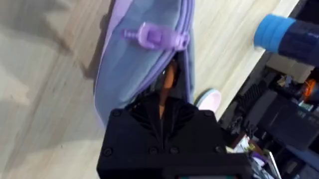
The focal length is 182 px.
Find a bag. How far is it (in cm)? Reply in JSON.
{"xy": [144, 64], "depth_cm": 15.9}
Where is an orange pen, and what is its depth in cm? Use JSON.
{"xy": [168, 83], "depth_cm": 19.0}
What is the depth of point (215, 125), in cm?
14.0
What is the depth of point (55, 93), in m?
0.205
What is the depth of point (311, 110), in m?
2.738
